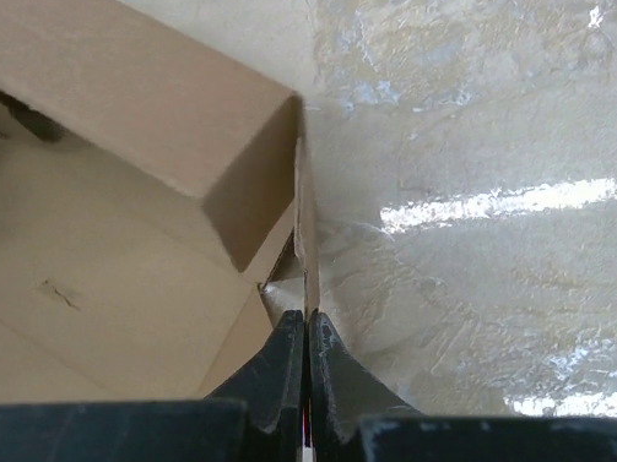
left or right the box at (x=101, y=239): left
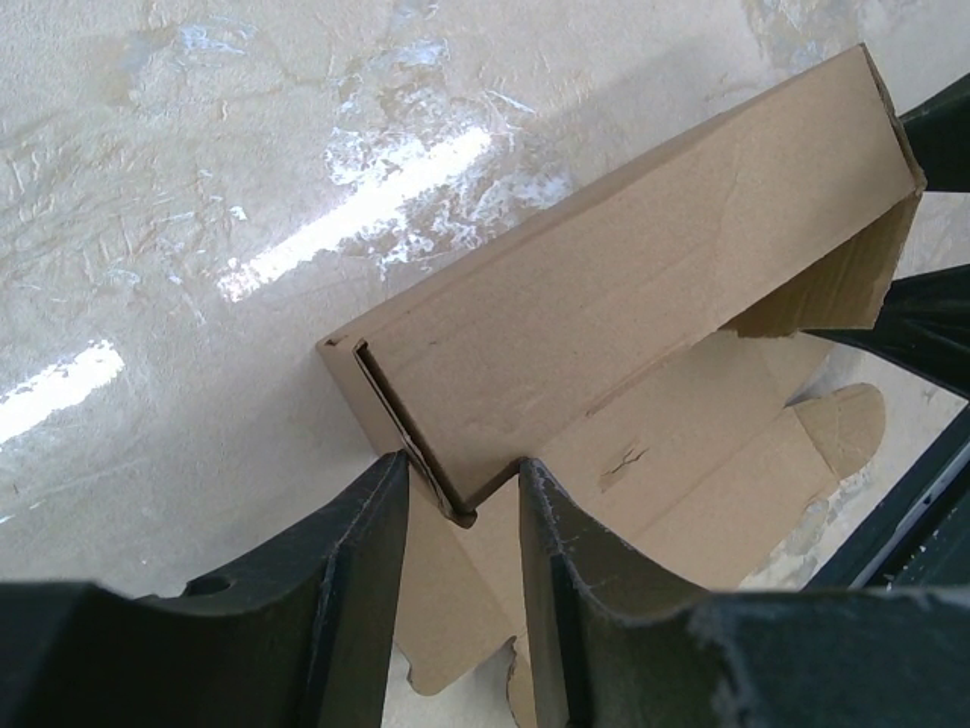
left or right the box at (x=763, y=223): right
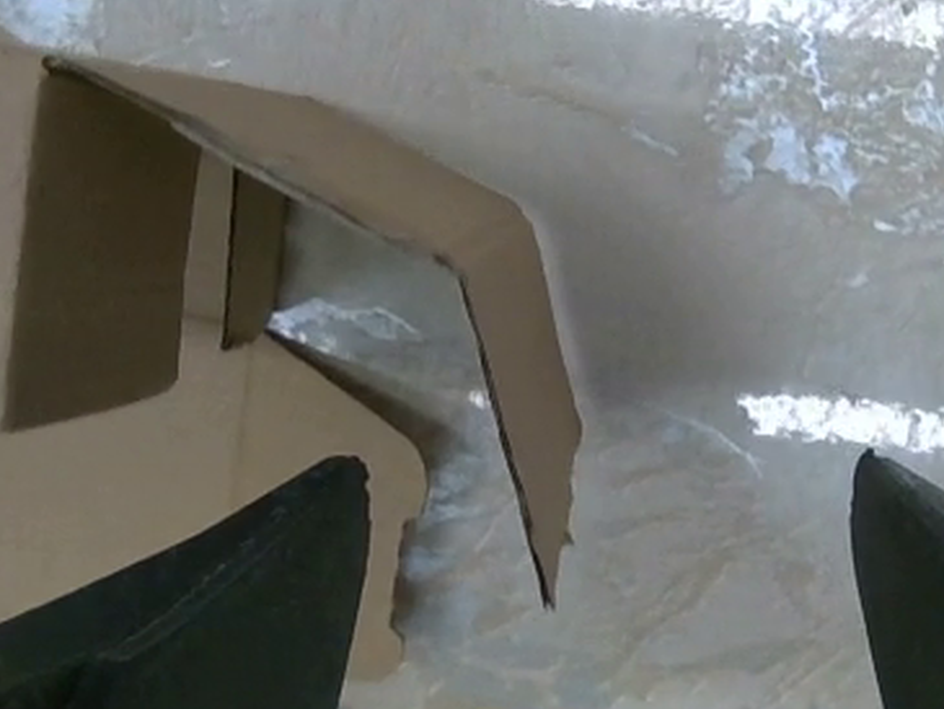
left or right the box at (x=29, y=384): left
